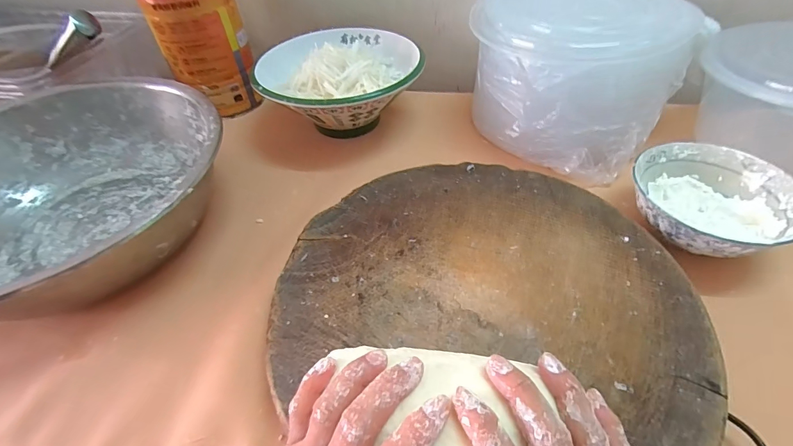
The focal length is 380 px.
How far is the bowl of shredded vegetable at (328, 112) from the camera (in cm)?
56.3
